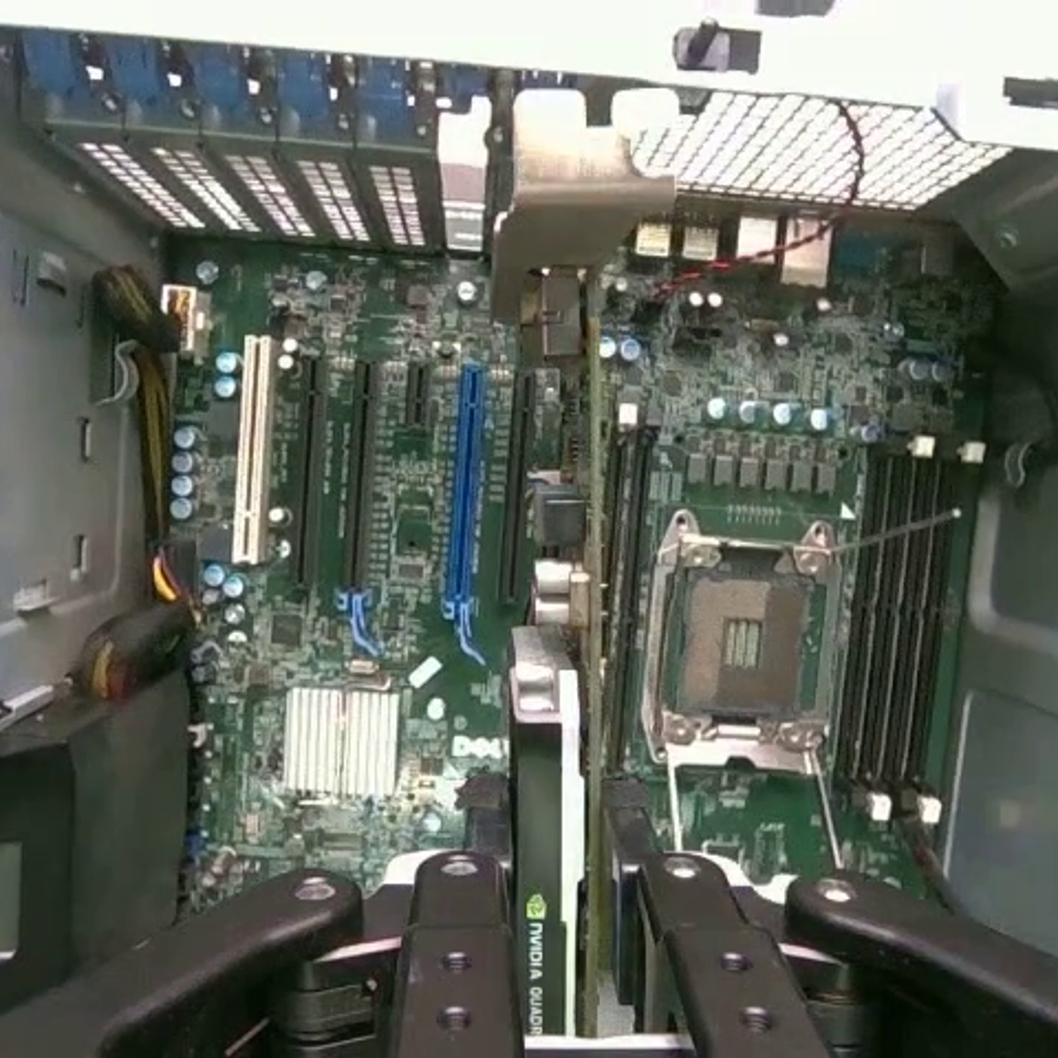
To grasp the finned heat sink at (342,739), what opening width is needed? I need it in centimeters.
4.5 centimeters.
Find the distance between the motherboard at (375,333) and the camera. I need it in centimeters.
34.1 centimeters.
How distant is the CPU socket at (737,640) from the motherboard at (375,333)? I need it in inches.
7.5 inches.
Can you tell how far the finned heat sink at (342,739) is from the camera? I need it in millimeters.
347 millimeters.
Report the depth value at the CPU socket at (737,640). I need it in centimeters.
35.2 centimeters.
